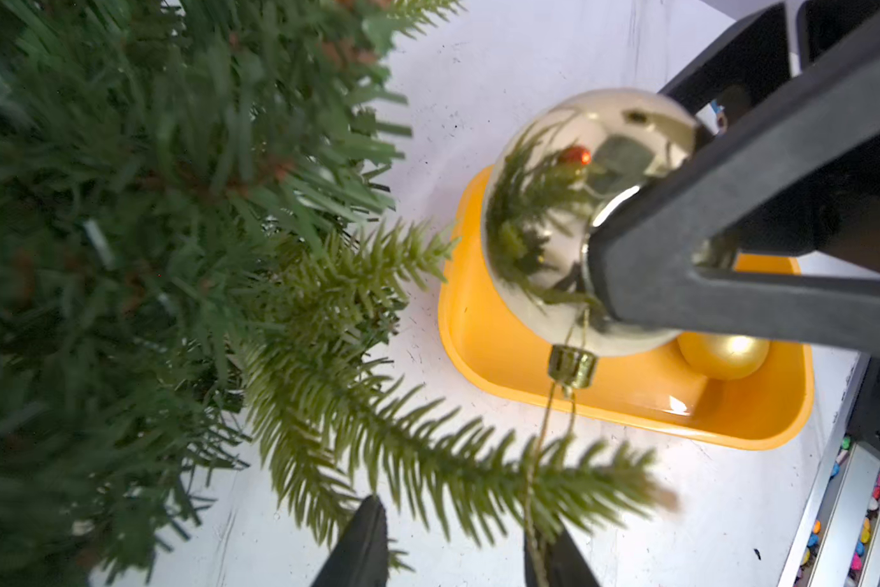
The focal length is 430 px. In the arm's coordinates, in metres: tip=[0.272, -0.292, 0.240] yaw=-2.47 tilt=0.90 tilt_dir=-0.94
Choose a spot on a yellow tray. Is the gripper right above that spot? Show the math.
Yellow tray: at (648, 391)
Going straight down, the gripper lands at: (463, 519)
Offset right in the image ≈ 0.155 m
Offset up in the image ≈ 0.068 m
Image right, in the arm's axes = (cos(yaw), sin(yaw)) = (cos(-2.47), sin(-2.47)) = (-0.783, -0.622)
Image up, in the arm's axes = (-sin(yaw), cos(yaw)) = (0.622, -0.783)
Move = offset right × image right + offset up × image up = 0.155 × (-0.783, -0.622) + 0.068 × (0.622, -0.783) = (-0.079, -0.150) m
New position = tip + move = (0.272, -0.292) + (-0.079, -0.150) = (0.193, -0.442) m
Distance to move = √((-0.079)² + (-0.150)²) = 0.170 m
Lined up (within 0.02 m)? 0.170 ≥ 0.02, so no
